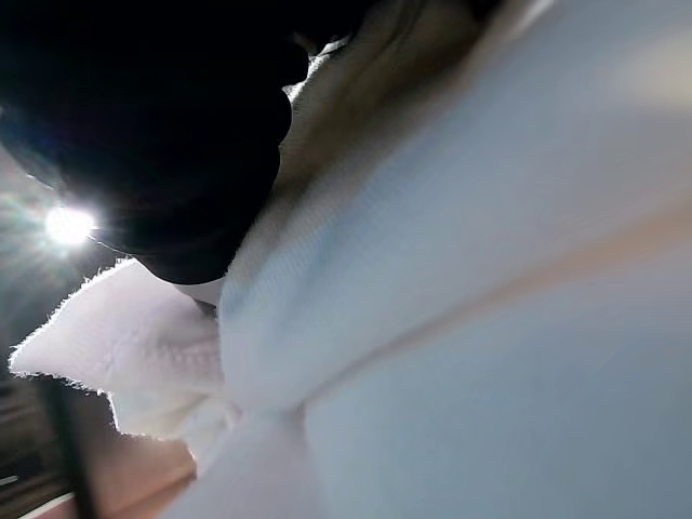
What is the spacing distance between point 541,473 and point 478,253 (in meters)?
0.037

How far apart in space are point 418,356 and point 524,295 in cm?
2.2

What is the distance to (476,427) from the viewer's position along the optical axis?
61mm

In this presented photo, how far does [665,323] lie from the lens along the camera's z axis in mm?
50

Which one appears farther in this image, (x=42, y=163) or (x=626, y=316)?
(x=42, y=163)

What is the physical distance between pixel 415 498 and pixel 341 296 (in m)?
0.040

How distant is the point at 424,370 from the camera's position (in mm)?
66

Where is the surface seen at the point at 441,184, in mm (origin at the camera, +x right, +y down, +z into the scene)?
(18, -15, 56)

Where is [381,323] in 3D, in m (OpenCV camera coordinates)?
(0.010, 0.010, 0.070)

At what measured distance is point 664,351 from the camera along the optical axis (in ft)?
0.161

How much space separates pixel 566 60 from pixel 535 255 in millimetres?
32

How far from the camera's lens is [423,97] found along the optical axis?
0.063 meters

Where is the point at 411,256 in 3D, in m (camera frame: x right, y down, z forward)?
(0.015, -0.004, 0.064)

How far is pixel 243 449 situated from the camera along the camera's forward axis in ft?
0.264

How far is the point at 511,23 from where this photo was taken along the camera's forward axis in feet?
0.202

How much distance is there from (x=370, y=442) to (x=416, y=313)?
0.028 metres

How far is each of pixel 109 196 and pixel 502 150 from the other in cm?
7.9

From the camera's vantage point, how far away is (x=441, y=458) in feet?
0.204

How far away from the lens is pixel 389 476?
2.60 inches

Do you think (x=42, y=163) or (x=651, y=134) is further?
(x=42, y=163)
